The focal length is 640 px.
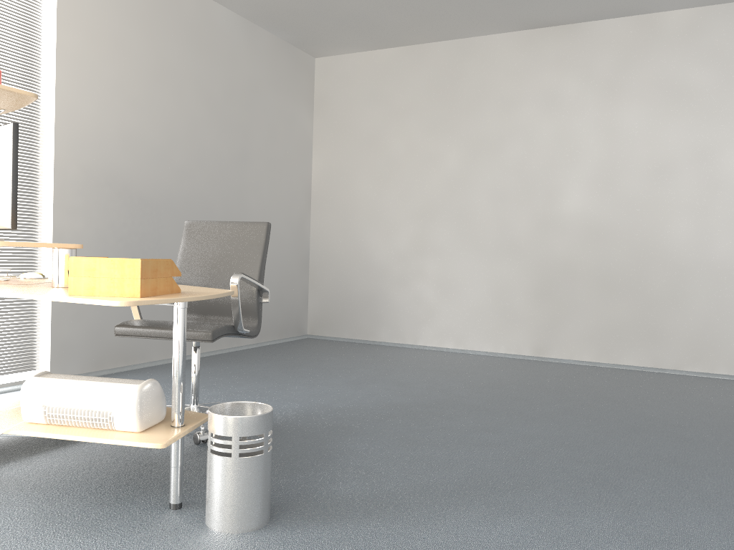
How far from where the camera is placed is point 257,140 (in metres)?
5.94

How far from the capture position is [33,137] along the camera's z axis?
157 inches

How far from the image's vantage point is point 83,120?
13.9 ft

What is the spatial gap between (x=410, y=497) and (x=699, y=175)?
13.6 ft

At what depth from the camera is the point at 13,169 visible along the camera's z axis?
223 cm

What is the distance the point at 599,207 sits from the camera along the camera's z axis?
5.50 meters

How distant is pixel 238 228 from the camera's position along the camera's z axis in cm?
336

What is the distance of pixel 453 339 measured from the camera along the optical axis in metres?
6.11

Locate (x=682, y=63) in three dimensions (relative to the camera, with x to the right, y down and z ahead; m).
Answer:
(2.58, -1.73, 5.20)

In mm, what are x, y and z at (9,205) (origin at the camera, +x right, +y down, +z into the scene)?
(-1252, -242, 2227)

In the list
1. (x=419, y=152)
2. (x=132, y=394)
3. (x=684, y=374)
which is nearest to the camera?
(x=132, y=394)

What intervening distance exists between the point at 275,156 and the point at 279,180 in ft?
0.77

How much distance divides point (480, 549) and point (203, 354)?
3.84 m

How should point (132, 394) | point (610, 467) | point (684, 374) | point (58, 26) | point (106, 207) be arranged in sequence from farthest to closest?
point (684, 374)
point (106, 207)
point (58, 26)
point (610, 467)
point (132, 394)

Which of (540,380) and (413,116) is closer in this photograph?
(540,380)

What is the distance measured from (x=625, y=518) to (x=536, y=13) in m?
4.45

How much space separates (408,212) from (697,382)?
295 centimetres

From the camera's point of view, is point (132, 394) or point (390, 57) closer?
point (132, 394)

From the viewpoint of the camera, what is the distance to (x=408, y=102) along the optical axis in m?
6.30

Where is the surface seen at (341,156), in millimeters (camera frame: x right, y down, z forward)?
(-266, -1240, 6646)

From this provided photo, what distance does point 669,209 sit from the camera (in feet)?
17.2

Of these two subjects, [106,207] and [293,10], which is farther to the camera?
[293,10]

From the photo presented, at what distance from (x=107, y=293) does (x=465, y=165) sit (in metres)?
4.62
